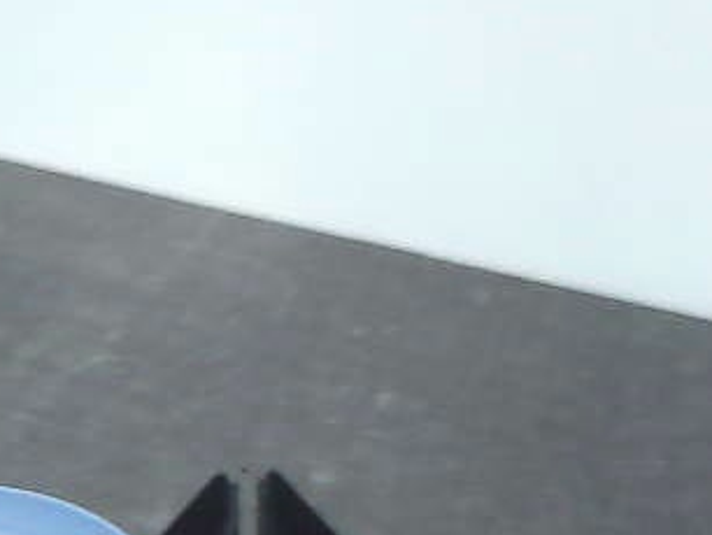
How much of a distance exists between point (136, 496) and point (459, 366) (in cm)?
23.5

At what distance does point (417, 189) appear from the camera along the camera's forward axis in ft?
2.50

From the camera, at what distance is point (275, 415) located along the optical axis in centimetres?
57.7

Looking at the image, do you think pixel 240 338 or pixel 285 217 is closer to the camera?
pixel 240 338

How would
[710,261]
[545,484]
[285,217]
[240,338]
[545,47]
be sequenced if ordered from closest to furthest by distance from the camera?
[545,484] → [240,338] → [545,47] → [710,261] → [285,217]

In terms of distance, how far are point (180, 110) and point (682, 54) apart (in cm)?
34.5

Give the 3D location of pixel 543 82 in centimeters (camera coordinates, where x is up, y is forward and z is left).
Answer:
(12.2, 70.7, -12.2)

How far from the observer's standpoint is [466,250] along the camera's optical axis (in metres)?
0.78

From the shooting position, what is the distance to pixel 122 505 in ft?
1.62

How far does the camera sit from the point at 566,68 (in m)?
0.70

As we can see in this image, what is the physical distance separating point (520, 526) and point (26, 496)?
0.24m

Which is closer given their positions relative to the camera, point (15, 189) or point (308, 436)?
point (308, 436)

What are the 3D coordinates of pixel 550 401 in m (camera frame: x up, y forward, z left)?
(-0.079, 0.637, -0.113)

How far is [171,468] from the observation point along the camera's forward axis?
20.63 inches

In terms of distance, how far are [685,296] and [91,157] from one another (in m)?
0.45

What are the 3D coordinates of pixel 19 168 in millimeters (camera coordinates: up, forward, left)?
(79, 813, 268)

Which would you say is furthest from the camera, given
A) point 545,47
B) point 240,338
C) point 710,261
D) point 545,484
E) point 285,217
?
point 285,217

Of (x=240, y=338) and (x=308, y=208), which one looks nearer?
(x=240, y=338)

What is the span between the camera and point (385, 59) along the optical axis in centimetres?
72.1

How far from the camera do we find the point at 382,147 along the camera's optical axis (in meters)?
0.75

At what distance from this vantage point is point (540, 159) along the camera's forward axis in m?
0.73

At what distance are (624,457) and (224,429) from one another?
220 millimetres

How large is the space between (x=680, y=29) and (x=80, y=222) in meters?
0.42
